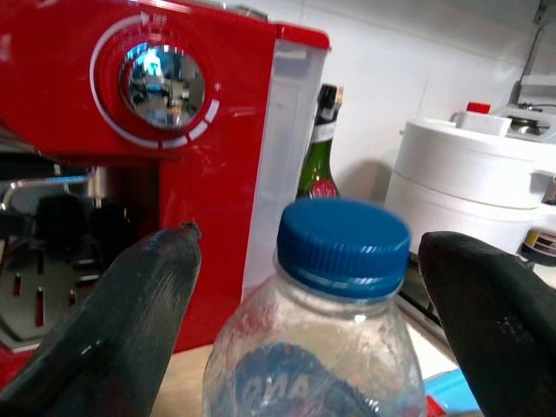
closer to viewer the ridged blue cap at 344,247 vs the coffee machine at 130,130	ridged blue cap
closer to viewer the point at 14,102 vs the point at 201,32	point at 14,102
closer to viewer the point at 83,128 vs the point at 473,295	point at 473,295
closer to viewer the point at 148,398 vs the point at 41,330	point at 148,398
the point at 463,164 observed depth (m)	0.41
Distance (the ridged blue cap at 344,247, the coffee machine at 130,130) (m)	0.16
